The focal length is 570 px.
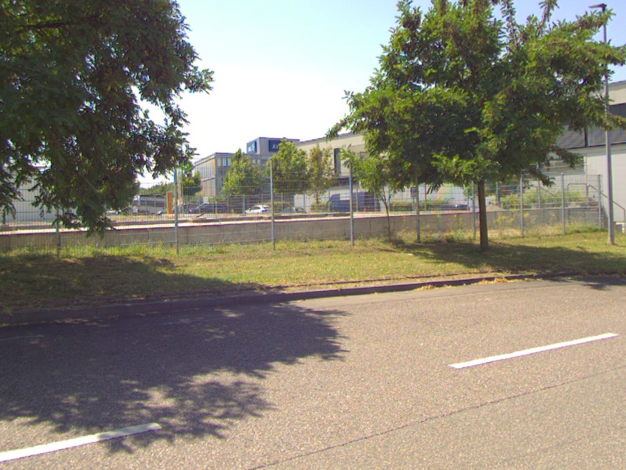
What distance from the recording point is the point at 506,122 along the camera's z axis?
1331 centimetres

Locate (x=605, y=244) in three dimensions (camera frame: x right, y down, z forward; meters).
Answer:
(9.01, 0.25, 18.84)

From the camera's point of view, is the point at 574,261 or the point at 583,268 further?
the point at 574,261

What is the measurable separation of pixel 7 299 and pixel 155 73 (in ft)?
11.7

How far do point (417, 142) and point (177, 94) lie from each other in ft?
25.2

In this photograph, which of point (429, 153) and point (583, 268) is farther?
point (429, 153)

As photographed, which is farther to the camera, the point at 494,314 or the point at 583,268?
the point at 583,268

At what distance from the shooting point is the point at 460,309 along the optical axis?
877 centimetres

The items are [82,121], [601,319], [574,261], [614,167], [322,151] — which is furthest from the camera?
[322,151]

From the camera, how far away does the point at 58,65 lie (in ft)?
21.9

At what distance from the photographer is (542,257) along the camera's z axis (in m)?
15.1

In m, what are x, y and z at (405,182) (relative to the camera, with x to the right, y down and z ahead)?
(2.56, -1.43, 16.40)

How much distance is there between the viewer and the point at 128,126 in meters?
8.91

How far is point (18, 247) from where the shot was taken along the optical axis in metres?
11.1

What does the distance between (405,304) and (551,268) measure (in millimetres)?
5979

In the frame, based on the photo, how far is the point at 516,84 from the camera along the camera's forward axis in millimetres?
12986

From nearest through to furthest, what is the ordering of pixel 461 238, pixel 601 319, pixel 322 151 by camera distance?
pixel 601 319 < pixel 461 238 < pixel 322 151

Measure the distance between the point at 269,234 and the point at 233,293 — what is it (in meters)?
4.92

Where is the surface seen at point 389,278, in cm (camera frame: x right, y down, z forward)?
(140, 76, 1086)

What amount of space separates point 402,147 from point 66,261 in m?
8.07

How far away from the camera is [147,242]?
12829 millimetres

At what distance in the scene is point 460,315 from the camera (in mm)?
8409

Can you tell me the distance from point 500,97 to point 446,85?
3.02 metres
